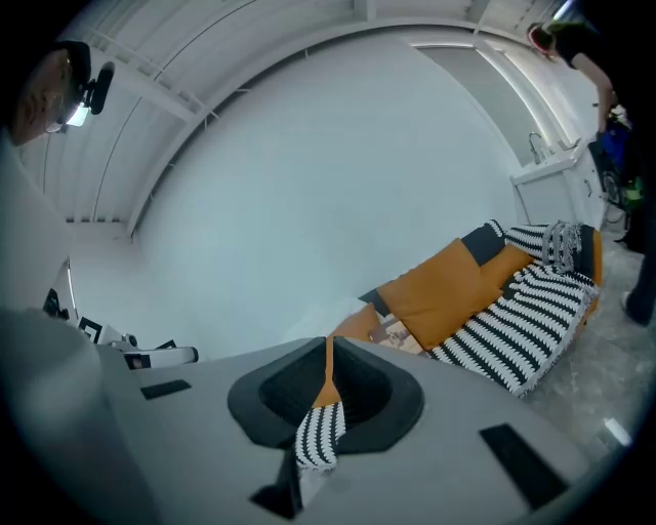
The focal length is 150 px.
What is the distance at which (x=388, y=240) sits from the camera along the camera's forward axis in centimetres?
87.1

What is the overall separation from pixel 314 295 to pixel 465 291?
832 mm

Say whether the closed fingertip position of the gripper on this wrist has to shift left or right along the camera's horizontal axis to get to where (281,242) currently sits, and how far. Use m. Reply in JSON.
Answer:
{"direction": "left", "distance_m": 0.301}

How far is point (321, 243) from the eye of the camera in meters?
0.94

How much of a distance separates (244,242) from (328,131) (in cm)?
96.9

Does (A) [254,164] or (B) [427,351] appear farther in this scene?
(A) [254,164]

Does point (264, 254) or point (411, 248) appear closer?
point (411, 248)

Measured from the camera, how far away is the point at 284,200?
3.140 ft

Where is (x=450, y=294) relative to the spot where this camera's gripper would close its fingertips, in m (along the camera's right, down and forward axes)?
(0.561, 0.096, 0.482)

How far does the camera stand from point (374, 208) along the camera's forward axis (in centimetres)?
86.8

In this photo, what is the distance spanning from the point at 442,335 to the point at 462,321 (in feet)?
0.38

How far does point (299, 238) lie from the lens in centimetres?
96.3

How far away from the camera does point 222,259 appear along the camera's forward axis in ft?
3.55

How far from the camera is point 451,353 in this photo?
47.9 cm

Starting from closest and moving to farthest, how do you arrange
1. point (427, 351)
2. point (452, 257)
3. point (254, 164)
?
point (427, 351) → point (452, 257) → point (254, 164)

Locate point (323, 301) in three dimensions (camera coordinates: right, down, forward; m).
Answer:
(-0.032, 0.257, 0.972)

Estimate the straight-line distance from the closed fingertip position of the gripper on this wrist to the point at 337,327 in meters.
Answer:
0.71

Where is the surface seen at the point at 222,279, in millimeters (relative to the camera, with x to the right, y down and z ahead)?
(-846, 140, 1101)

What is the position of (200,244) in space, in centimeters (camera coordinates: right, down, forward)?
(-111.3, -15.1, 111.9)

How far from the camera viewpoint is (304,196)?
0.93 metres

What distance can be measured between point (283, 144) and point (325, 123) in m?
0.33

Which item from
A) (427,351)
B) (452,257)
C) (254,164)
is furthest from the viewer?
(254,164)

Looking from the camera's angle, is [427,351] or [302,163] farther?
[302,163]

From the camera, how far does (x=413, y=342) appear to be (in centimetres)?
57.1

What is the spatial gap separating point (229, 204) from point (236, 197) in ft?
0.28

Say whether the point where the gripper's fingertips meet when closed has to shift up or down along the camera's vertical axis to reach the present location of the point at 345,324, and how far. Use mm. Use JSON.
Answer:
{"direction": "down", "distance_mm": 267}

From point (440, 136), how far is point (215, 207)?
5.721 feet
